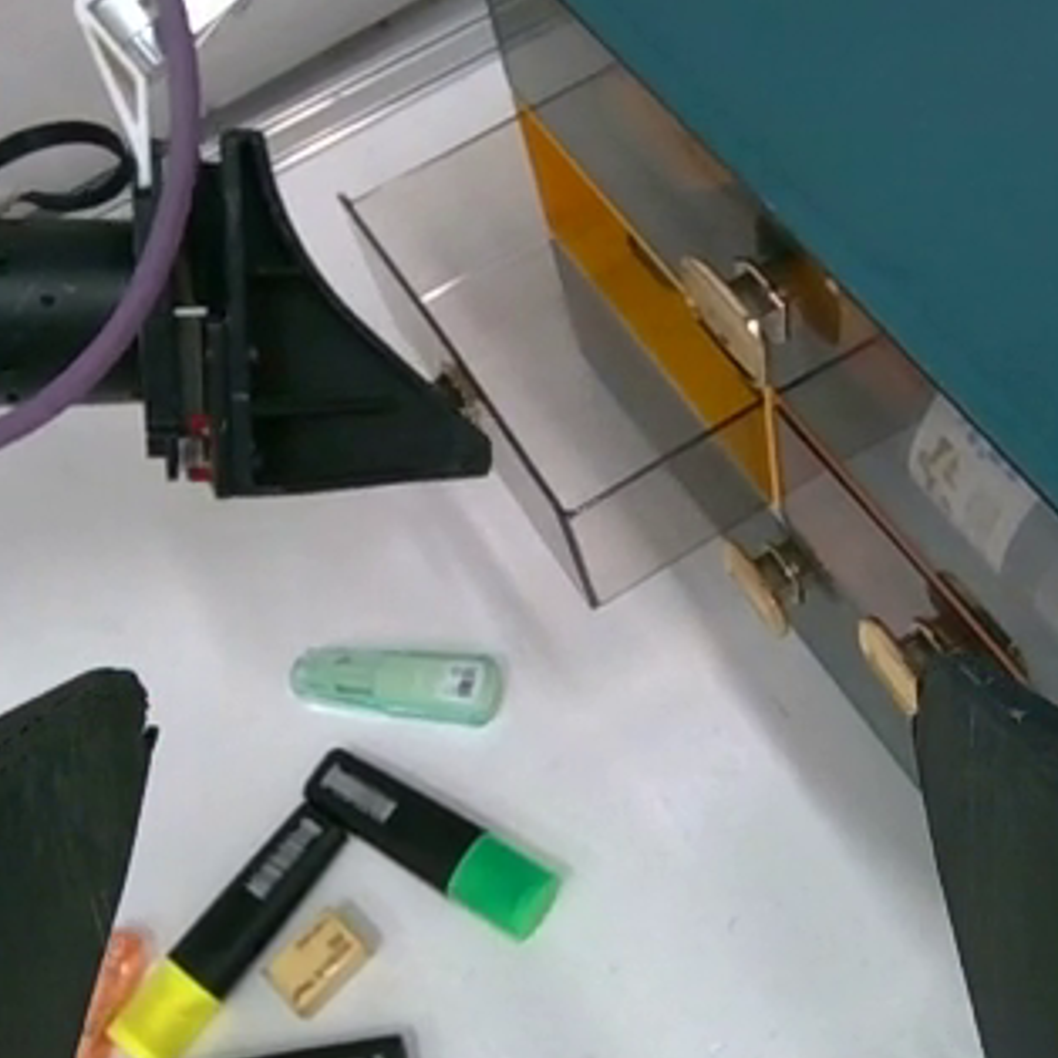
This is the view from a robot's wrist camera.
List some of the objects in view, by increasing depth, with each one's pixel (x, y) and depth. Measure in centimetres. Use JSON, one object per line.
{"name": "small wooden block", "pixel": [331, 948], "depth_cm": 46.7}
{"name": "green black marker", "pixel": [480, 870], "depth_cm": 46.9}
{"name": "transparent drawer box", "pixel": [786, 574], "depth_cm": 46.9}
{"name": "transparent drawer box", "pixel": [621, 470], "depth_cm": 56.4}

